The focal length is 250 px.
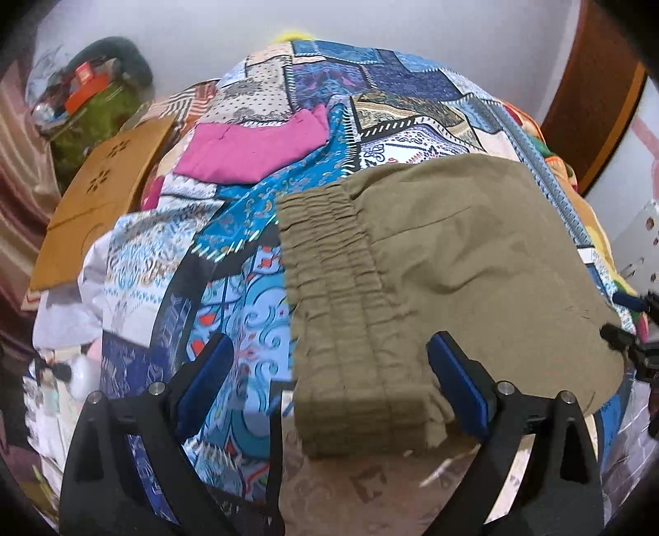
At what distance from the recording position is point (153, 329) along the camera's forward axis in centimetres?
18.9

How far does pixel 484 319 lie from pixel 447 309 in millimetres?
24

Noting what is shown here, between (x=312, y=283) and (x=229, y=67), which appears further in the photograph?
(x=229, y=67)

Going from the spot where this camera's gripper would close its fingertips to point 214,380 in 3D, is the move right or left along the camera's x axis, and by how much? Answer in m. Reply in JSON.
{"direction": "left", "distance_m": 0.044}

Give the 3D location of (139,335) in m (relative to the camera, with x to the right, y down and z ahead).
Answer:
(-0.184, 0.066, 0.183)

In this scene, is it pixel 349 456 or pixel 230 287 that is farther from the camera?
pixel 230 287

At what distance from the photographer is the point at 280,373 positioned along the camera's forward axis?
0.459 feet

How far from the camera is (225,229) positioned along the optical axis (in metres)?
0.281

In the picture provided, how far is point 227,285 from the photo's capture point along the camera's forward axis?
242 millimetres

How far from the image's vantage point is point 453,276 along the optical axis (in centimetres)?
13.5

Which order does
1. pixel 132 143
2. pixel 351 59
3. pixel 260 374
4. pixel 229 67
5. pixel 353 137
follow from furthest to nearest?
pixel 229 67
pixel 351 59
pixel 132 143
pixel 353 137
pixel 260 374

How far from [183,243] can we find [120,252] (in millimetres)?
90

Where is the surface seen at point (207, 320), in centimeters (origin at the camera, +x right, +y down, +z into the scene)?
(-12.0, 5.4, 22.0)

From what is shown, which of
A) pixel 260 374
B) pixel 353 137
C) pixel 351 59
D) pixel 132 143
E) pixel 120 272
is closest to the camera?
pixel 260 374

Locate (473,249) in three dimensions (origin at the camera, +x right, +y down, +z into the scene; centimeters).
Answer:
(9.3, -1.0, 14.7)

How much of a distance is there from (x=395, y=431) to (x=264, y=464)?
76 millimetres

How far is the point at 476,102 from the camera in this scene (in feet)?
1.345

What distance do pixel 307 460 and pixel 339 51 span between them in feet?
2.764

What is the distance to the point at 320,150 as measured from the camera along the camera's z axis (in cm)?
30.7

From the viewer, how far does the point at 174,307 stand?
0.681 feet

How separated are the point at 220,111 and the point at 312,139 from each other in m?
0.282

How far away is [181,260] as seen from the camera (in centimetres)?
24.1

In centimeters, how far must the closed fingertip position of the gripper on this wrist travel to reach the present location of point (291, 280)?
3.4

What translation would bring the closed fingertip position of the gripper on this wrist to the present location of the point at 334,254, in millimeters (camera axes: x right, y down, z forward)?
(2, -41, 10)

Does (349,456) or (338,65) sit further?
(338,65)

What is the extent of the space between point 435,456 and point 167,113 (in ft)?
3.299

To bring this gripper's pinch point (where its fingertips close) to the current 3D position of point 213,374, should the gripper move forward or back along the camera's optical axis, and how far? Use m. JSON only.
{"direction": "back", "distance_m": 0.050}
